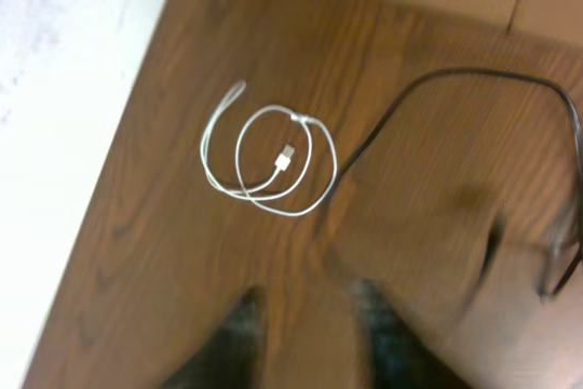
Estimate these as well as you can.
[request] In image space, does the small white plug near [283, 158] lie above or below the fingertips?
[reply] In the photo, the small white plug near [283, 158] is above the fingertips.
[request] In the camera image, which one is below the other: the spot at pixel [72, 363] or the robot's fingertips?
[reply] The spot at pixel [72, 363] appears below the robot's fingertips in the camera image.
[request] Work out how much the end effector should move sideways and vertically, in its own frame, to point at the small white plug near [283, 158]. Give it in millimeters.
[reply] Move the gripper 24 mm to the left and 54 mm down.
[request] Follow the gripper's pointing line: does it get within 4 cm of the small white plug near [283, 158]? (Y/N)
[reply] N
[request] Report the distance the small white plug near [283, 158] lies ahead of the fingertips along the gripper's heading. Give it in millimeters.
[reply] Close to 294 mm.
